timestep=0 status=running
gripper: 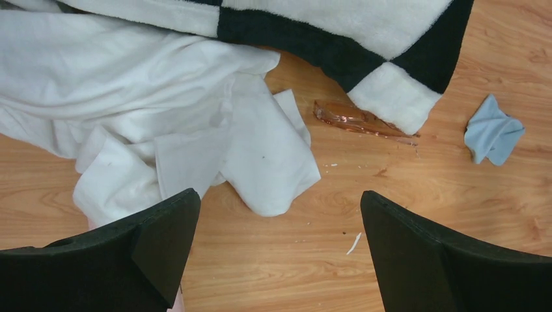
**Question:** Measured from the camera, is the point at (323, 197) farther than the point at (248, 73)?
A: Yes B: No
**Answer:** A

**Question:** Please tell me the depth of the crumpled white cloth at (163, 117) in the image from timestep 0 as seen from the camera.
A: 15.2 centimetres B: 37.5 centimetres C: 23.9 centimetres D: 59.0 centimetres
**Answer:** C

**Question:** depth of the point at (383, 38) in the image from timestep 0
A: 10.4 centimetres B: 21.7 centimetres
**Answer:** B

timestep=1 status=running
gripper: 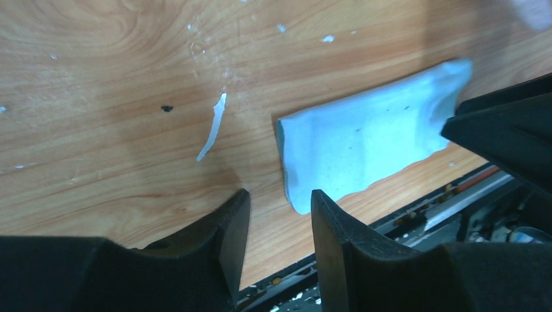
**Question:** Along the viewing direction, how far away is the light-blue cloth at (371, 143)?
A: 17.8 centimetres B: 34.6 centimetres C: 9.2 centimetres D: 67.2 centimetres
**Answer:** A

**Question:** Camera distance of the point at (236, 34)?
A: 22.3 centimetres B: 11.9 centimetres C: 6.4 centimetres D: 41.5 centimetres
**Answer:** B

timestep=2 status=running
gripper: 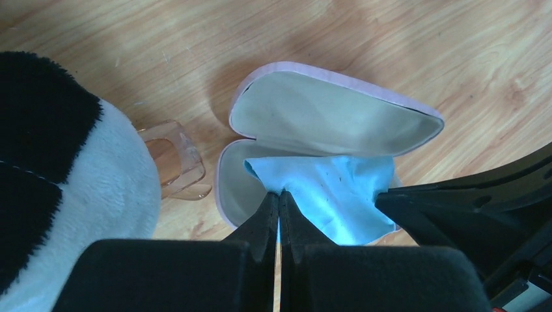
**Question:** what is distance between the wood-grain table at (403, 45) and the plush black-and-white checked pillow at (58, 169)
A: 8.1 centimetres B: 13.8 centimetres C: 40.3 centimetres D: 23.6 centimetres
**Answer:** D

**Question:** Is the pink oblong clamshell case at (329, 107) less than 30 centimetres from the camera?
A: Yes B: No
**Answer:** A

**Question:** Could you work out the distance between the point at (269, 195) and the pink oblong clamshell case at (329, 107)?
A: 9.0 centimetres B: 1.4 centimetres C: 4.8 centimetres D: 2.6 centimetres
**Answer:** A

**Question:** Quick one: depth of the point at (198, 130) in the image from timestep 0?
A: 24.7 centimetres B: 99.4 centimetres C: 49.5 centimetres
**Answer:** A

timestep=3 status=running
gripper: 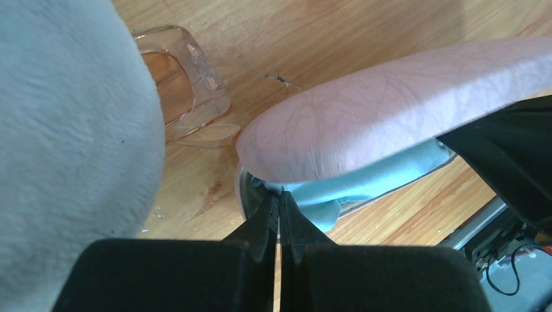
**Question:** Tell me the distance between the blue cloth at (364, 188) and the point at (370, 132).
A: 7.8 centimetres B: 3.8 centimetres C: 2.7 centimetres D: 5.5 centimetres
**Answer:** A

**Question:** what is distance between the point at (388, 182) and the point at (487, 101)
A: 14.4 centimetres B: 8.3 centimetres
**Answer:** B

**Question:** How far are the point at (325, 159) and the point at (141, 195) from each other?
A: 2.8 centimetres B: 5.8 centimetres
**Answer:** B

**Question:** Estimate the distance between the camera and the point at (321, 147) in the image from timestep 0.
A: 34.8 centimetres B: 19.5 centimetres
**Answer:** A

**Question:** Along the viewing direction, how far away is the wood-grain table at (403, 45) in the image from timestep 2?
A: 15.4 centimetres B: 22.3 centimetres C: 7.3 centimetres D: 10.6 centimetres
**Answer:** B

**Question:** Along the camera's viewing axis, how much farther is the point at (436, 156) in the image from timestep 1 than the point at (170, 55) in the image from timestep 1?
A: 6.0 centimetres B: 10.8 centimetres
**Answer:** B

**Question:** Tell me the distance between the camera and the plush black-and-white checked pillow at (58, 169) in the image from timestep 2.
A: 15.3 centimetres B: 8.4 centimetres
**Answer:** B

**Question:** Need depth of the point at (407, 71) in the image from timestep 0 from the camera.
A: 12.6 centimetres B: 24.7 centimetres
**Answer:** B

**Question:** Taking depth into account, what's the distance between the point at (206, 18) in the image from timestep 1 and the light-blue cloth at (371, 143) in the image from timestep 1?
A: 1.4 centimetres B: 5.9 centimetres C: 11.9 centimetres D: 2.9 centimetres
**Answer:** C

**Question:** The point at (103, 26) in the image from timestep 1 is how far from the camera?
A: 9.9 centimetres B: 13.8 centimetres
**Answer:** A

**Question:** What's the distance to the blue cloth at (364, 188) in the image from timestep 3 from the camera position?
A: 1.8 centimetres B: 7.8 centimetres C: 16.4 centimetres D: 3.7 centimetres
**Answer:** C

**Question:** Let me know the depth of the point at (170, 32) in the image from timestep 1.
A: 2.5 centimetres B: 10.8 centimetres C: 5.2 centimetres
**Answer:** B

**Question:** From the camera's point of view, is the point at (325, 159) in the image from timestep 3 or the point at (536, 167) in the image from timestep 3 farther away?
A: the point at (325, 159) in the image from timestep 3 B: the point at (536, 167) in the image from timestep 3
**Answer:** B

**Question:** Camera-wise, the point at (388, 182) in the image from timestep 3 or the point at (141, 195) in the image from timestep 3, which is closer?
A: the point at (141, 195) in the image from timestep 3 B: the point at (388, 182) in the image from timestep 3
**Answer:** A

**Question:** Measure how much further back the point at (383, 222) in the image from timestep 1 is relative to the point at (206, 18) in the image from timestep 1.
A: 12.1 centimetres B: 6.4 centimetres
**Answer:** A

